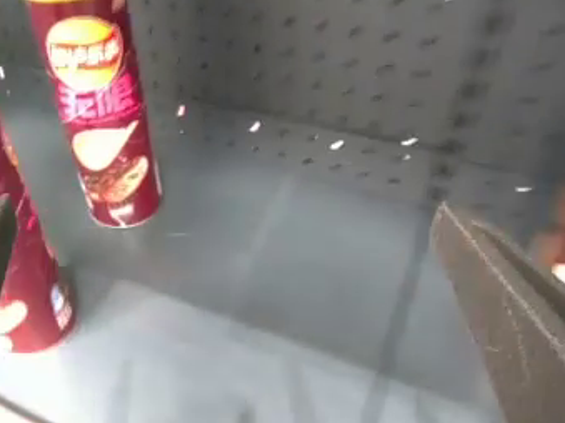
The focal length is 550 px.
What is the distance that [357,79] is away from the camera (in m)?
0.424

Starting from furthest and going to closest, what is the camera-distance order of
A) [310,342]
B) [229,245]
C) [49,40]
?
[229,245] → [310,342] → [49,40]

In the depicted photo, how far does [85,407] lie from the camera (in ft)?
1.133

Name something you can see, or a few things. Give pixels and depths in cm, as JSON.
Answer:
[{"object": "back can", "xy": [89, 84], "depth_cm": 35.9}]

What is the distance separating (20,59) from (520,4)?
0.438m

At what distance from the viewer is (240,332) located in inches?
15.71

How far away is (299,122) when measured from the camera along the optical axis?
1.516ft

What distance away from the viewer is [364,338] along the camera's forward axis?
1.328ft

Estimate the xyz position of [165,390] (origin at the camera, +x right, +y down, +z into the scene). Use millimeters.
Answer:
(-79, 122, 359)

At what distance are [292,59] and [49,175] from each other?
272 mm

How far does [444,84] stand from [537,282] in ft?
1.080

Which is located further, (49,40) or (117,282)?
(117,282)

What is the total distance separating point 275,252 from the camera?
18.18 inches

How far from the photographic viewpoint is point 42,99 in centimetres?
54.7

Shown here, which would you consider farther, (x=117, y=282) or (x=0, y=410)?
(x=117, y=282)

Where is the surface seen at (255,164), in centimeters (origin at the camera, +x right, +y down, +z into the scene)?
(-2.6, -4.3, 50.2)

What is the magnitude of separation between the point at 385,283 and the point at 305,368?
0.340 ft

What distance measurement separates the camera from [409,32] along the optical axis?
393 millimetres
